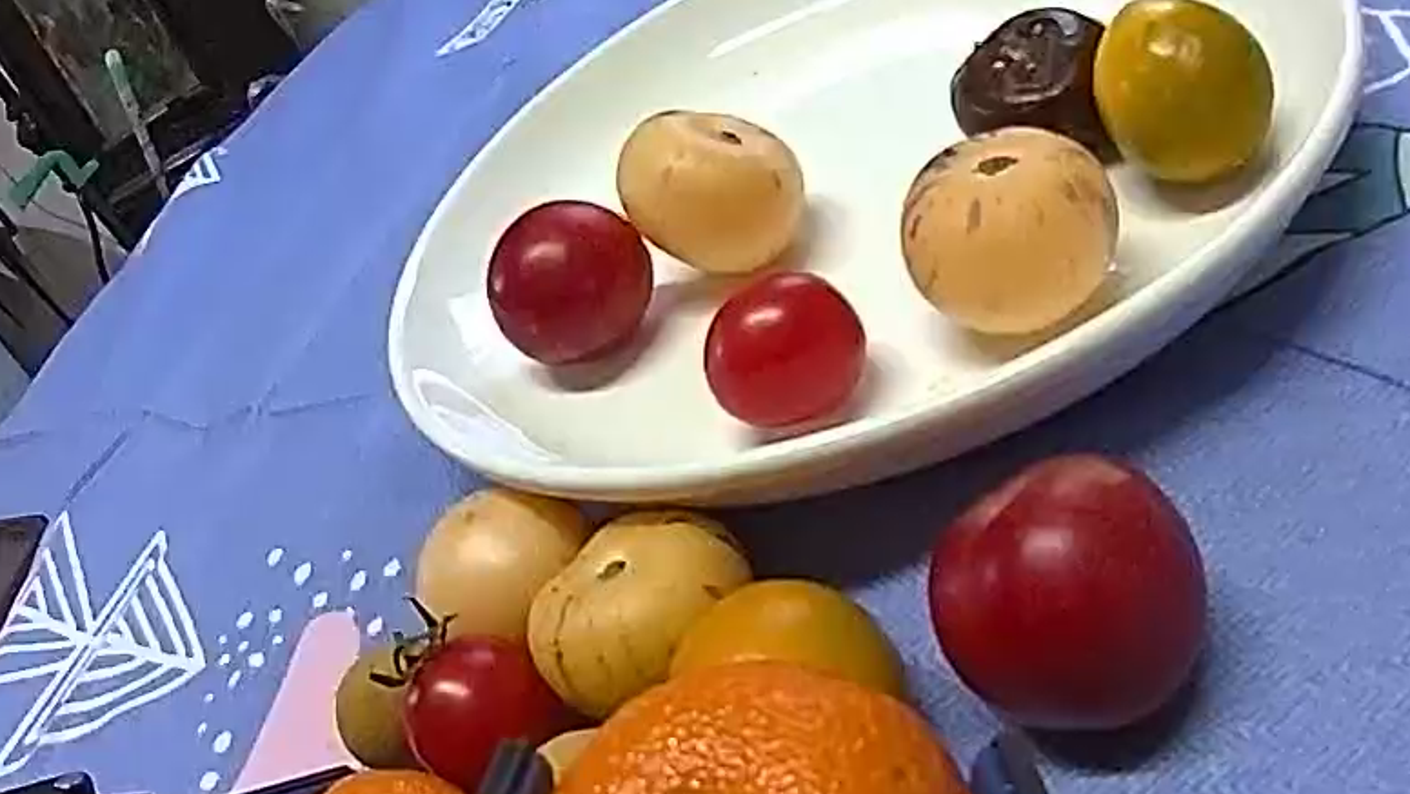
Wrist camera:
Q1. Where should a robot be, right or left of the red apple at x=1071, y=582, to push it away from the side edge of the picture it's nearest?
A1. Right

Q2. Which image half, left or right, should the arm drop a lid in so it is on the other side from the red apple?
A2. Left

